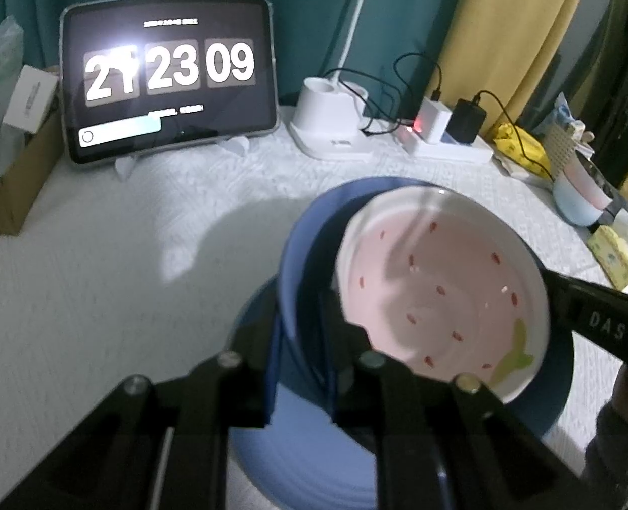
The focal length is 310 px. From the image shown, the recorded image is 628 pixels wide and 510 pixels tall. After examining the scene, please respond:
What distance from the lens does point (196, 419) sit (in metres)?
0.057

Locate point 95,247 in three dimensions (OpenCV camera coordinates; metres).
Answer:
(-0.175, -0.001, 0.204)

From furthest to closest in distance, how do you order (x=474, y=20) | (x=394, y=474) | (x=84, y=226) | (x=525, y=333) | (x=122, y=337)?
(x=474, y=20)
(x=84, y=226)
(x=122, y=337)
(x=525, y=333)
(x=394, y=474)

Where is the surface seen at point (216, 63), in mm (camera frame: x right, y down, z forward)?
(-104, -206, 274)

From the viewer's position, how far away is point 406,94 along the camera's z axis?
1.436ft

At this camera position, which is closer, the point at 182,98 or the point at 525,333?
the point at 525,333

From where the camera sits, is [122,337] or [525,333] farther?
[122,337]

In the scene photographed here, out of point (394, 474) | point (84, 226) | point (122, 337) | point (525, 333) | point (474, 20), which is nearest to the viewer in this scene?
point (394, 474)

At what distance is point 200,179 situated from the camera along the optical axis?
28.2 cm

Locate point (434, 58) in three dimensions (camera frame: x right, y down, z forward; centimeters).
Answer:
(20.0, -30.9, 39.4)

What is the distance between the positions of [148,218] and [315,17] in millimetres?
314

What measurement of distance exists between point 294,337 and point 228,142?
0.279 m

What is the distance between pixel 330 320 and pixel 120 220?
0.714 ft

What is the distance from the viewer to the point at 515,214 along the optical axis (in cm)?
38.8

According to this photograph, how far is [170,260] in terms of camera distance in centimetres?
22.0

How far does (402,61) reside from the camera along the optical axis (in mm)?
389

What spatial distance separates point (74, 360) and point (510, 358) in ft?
0.837

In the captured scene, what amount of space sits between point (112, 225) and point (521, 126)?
0.747 metres

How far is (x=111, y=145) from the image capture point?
24.3 centimetres

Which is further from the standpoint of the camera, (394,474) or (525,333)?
(525,333)

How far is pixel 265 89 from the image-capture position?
31.9cm

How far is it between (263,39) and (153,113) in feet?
0.510

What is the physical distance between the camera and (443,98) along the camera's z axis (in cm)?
42.5
